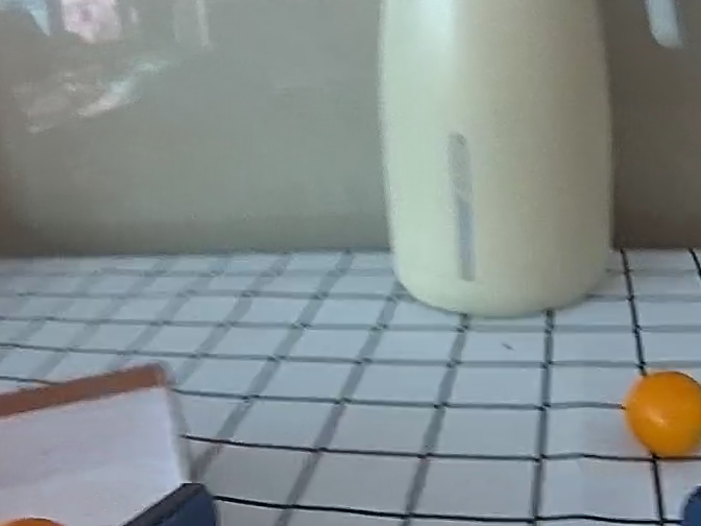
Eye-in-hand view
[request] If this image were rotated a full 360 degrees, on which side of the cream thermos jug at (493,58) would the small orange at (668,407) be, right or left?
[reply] Right.
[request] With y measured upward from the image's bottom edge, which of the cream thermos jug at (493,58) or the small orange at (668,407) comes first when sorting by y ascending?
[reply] The small orange.
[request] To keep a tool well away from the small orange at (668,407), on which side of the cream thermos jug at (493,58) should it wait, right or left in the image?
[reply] Left.
